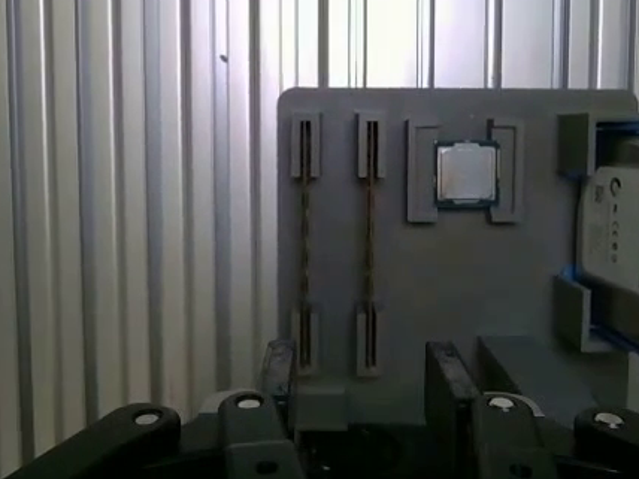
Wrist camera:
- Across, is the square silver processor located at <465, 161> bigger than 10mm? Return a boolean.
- true
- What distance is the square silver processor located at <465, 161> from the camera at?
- 12.8in
